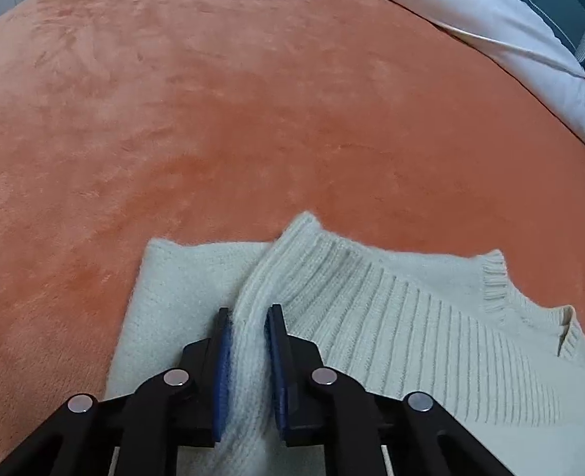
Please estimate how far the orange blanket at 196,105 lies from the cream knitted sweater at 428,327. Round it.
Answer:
It comes to 18 cm.
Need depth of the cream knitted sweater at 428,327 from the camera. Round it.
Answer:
Roughly 14 cm from the viewpoint.
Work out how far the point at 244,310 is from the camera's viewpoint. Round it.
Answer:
Around 12 cm.
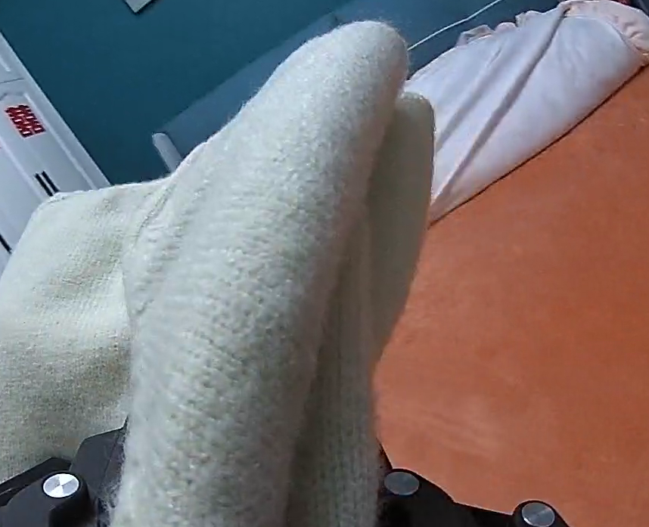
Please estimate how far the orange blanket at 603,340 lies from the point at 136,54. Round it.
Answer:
It comes to 219 cm.
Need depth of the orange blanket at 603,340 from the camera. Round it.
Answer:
Roughly 51 cm from the viewpoint.
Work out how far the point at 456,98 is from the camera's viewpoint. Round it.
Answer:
Around 120 cm.
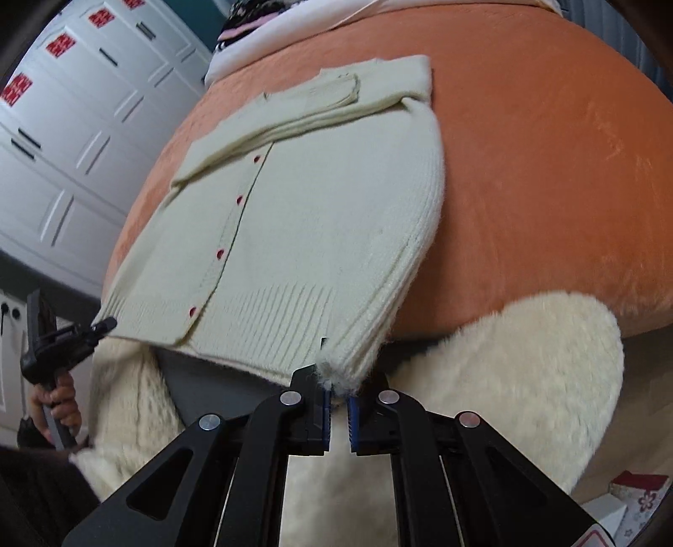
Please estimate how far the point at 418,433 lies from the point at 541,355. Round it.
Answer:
It comes to 14 cm.
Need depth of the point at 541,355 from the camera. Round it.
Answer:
Roughly 14 cm from the viewpoint.
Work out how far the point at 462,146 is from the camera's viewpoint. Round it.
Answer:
Around 23 cm.
